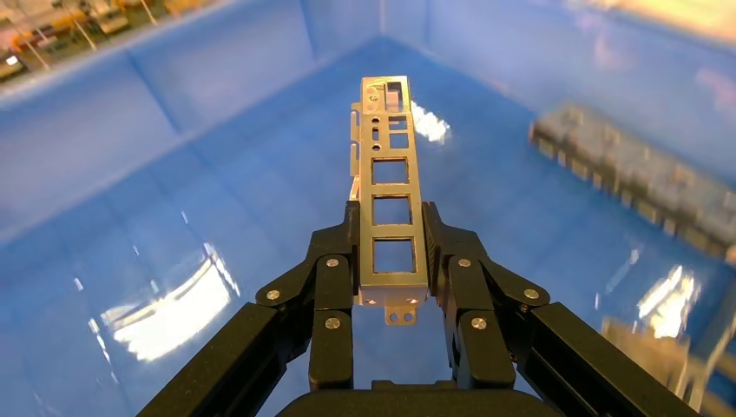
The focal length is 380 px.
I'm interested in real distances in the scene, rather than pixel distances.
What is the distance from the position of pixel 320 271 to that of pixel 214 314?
0.104 m

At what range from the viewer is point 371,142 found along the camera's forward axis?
18.2cm

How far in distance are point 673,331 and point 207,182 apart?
0.263m

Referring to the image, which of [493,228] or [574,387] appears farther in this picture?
[493,228]

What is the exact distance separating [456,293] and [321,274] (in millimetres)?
41

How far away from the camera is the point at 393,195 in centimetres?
16.9

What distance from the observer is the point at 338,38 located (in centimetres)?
30.9

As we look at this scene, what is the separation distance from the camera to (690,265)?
7.17 inches

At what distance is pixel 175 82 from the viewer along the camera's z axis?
24.8cm

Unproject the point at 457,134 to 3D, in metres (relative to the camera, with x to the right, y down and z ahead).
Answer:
(0.059, -0.052, 0.251)

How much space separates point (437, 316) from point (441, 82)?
183 mm

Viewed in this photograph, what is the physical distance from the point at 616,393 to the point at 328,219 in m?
0.165

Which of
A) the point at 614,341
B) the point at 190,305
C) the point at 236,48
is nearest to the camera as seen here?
the point at 614,341

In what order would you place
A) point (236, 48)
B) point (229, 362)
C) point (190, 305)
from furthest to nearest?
point (236, 48) > point (190, 305) > point (229, 362)

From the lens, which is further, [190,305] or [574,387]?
[190,305]

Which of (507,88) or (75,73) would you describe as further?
(507,88)

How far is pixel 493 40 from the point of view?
10.34 inches

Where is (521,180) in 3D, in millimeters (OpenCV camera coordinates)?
(90, -19, 223)

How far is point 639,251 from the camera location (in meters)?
0.189

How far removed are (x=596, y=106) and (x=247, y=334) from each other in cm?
23.9

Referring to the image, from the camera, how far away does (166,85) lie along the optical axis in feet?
0.804

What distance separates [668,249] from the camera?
0.188 meters

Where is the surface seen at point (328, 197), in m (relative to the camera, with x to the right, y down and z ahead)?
(-0.024, -0.009, 0.229)
